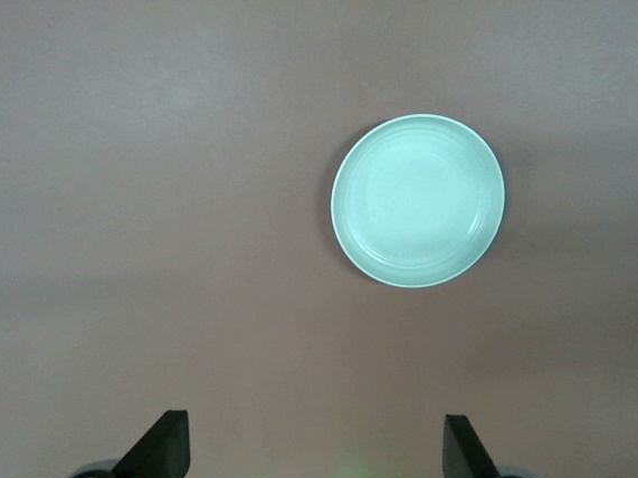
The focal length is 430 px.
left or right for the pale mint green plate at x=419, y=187 right
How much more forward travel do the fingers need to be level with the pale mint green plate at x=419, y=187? 35.9 centimeters
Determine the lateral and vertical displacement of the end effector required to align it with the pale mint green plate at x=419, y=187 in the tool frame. right by 9.8 centimeters; up by 13.2 centimeters
